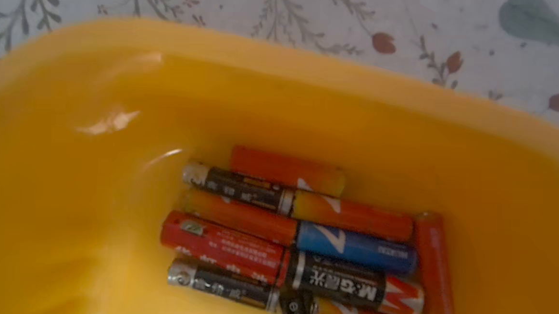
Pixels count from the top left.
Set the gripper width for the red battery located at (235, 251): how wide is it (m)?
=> 0.013 m
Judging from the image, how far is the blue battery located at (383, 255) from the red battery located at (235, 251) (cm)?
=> 5.4 cm
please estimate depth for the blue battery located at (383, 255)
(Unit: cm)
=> 11.9 cm
